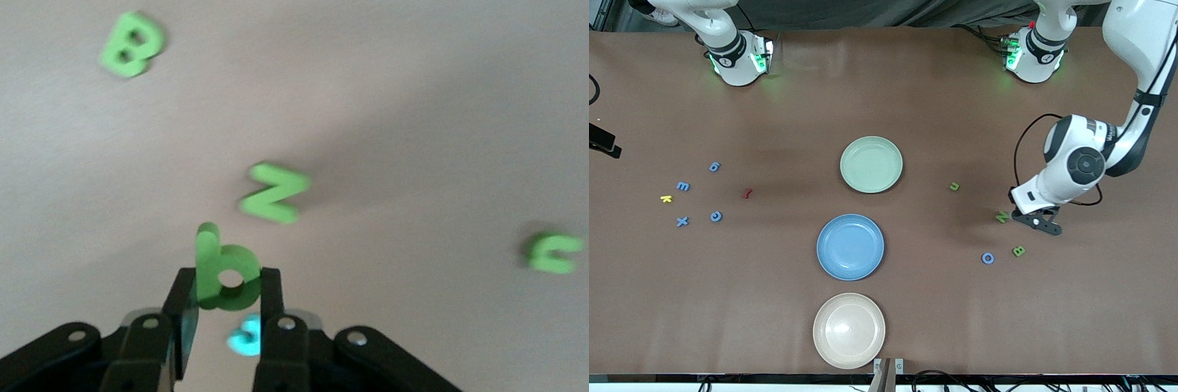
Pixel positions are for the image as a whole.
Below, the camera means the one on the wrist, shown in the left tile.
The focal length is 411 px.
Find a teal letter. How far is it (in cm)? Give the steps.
Location: (245, 334)
Opposite edges: (243, 320), (243, 355)
Span in the image = 355 − 320 = 35 px
Real span ≈ 2.1 cm
Distance from the camera = focal length × real span / span in the image = 411 × 2.1 / 35 = 24.7 cm
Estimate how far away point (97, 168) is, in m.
0.24
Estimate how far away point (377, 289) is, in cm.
25.3
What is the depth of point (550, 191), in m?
0.24
